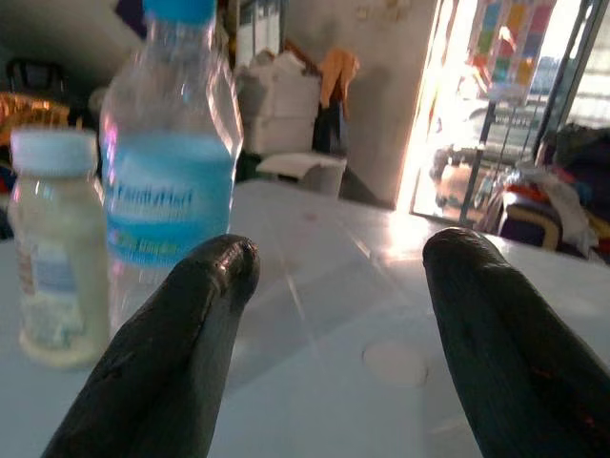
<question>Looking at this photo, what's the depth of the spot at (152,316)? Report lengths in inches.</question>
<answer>2.5 in</answer>
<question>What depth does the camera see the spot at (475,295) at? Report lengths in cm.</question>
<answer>7.4 cm</answer>
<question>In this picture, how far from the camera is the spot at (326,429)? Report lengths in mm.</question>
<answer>210 mm</answer>
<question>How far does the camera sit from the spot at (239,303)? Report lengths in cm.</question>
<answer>8.9 cm</answer>
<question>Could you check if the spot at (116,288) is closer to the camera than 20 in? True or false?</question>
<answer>true</answer>
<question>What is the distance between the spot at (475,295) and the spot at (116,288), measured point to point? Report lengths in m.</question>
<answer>0.171 m</answer>
